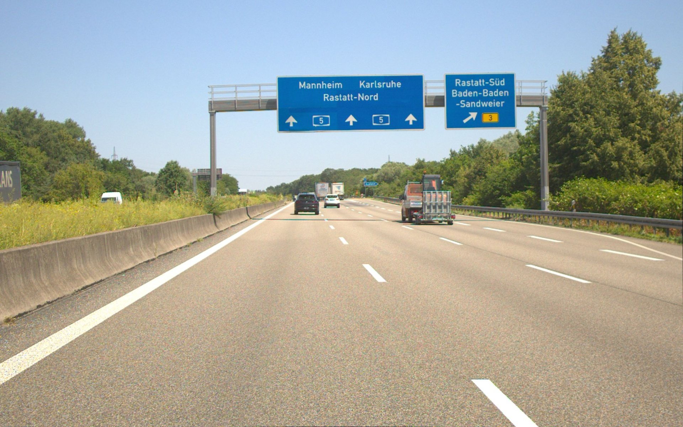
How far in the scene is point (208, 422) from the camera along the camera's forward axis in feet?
26.8

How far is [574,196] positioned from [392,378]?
60.2 m

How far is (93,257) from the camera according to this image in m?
20.2

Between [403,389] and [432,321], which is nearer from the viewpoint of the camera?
[403,389]

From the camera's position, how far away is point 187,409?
341 inches

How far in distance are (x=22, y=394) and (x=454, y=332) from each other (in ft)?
19.3

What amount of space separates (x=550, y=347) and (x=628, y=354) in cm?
84

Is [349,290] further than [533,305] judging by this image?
Yes

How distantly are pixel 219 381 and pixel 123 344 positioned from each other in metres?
2.65

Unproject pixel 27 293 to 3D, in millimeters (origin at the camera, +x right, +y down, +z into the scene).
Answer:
(-3895, 1042, 15226)

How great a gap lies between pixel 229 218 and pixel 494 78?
1173 inches

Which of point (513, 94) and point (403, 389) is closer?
point (403, 389)

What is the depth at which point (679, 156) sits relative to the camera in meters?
76.2

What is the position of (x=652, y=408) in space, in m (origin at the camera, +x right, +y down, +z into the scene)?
(2.30, 1.45, 8.96)

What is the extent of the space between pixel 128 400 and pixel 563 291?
12260mm

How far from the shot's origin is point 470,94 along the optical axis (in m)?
76.6

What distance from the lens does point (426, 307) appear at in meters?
17.1

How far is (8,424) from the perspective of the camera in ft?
26.5

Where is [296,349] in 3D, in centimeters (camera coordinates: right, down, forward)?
(-43, 140, 1231)

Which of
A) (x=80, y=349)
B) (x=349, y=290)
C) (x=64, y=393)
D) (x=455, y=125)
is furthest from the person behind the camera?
(x=455, y=125)

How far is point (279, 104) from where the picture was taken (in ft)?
252

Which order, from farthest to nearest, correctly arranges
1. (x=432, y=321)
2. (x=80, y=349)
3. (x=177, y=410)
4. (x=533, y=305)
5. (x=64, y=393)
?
(x=533, y=305) → (x=432, y=321) → (x=80, y=349) → (x=64, y=393) → (x=177, y=410)

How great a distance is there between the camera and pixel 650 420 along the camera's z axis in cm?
838
